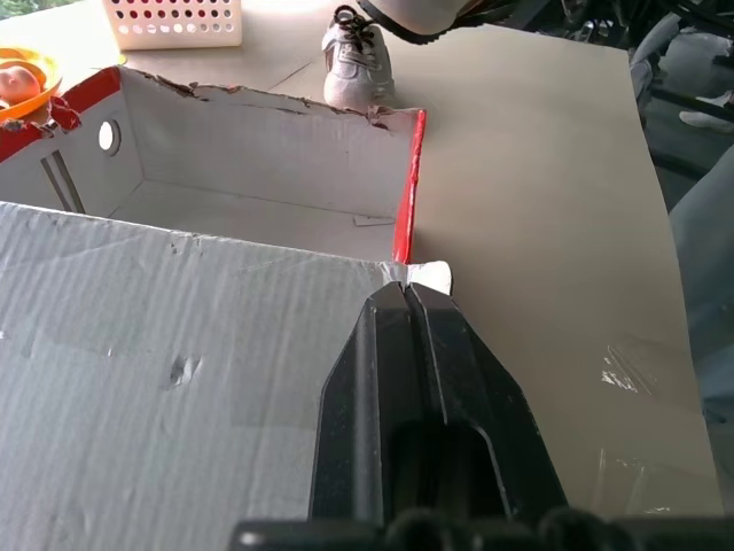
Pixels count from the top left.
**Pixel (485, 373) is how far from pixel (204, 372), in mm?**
Around 62 mm

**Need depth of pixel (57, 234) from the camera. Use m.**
Around 0.112 m

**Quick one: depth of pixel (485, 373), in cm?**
Around 6.7 cm

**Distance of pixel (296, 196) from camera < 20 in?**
Yes

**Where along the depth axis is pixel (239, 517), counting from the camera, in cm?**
Around 8.4 cm

